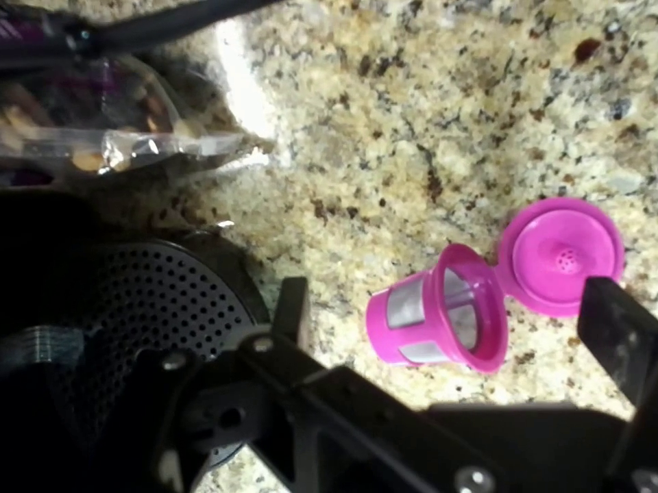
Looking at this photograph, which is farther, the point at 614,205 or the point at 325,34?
the point at 325,34

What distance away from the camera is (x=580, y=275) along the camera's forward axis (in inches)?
8.00

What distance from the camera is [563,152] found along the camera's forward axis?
0.692 ft

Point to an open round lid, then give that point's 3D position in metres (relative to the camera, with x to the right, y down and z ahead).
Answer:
(563, 256), at (0.098, 0.004, 0.204)

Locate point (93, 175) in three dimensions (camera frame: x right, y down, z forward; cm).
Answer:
(-10.0, -3.0, 22.0)

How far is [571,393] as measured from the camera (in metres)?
0.226

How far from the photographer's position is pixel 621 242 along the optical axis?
0.651 ft

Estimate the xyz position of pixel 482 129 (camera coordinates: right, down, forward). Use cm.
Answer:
(6.7, -5.1, 21.8)

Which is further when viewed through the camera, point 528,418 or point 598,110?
point 598,110

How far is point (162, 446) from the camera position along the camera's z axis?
86 millimetres

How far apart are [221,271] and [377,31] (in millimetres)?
128

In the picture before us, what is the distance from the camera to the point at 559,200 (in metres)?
0.206

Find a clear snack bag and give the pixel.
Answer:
(49, 129)

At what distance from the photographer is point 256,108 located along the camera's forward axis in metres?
0.244

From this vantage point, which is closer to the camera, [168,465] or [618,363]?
[168,465]

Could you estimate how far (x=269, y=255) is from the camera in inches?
10.05

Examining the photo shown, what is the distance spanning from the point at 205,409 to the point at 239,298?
0.384 feet

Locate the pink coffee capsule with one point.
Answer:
[401,318]

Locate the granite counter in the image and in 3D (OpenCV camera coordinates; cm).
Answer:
(385, 102), at (2.6, -6.6, 22.7)

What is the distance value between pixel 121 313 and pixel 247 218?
0.074 meters
